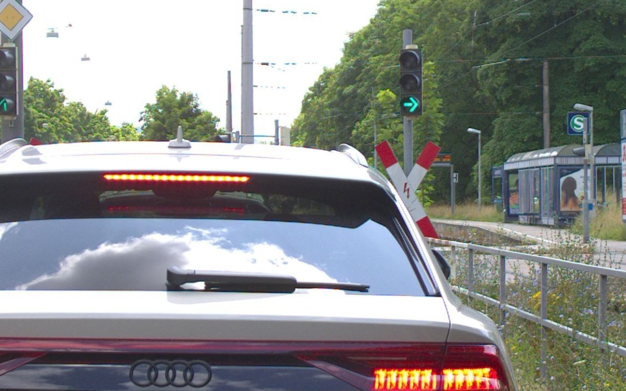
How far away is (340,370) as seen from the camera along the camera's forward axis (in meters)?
4.62

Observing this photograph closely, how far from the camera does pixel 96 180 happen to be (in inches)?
197

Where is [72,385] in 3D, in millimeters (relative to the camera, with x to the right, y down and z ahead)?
(-595, 470, 4580)

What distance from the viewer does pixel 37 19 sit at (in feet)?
72.8

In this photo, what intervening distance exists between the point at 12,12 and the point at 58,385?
18.0m

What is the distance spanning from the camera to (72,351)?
4509 mm

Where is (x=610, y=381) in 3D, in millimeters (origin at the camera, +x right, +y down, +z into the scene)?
(1560, 970, 9741)

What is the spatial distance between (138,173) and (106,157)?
1.45 ft

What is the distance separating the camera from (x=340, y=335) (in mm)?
4589

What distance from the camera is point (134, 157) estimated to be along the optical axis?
5.35 metres

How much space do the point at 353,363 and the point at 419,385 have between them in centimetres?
23

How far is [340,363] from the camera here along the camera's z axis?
15.0 ft

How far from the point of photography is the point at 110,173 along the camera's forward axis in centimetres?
499

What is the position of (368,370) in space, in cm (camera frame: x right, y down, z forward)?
(14, 43, 462)

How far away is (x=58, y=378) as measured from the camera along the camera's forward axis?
4.49 metres
